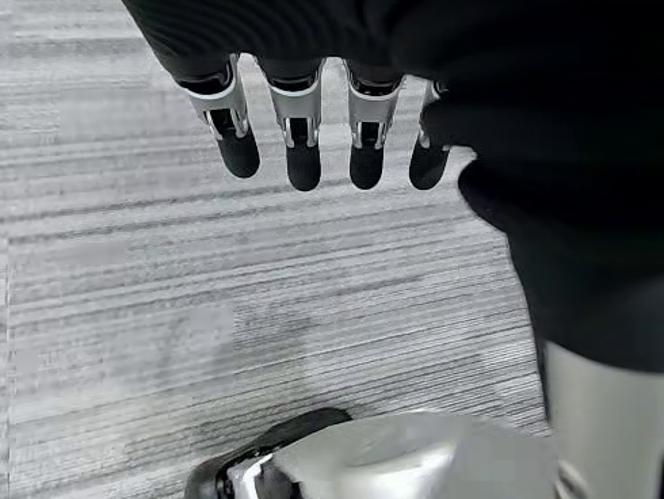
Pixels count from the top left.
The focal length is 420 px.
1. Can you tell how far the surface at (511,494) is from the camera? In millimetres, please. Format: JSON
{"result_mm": 161}
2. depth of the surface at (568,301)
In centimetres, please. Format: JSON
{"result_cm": 6.3}
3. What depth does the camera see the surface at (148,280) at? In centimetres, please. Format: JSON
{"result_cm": 52.8}
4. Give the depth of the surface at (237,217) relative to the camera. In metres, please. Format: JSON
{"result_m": 0.584}
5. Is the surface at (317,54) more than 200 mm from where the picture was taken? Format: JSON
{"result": false}
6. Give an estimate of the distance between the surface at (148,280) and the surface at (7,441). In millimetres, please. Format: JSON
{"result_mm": 219}
